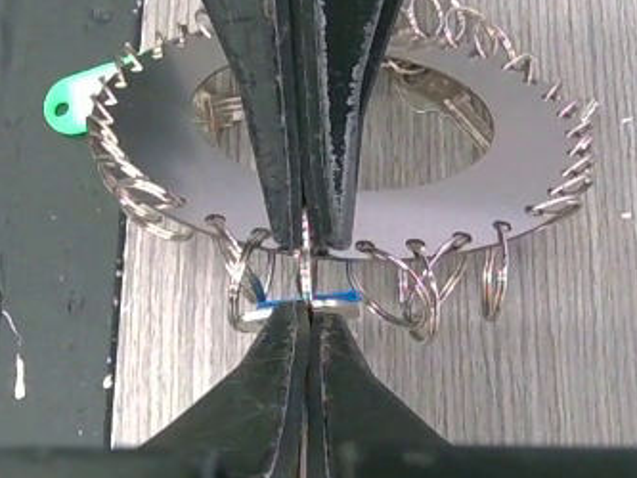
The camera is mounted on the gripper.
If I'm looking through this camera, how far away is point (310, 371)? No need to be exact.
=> roughly 11 centimetres
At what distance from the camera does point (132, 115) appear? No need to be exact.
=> roughly 19 centimetres
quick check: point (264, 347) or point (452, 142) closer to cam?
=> point (264, 347)
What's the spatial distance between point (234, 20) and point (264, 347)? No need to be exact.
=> roughly 5 centimetres
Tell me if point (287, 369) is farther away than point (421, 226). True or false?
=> false
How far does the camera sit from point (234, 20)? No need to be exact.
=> roughly 12 centimetres
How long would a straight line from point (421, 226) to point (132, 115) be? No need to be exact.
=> roughly 8 centimetres
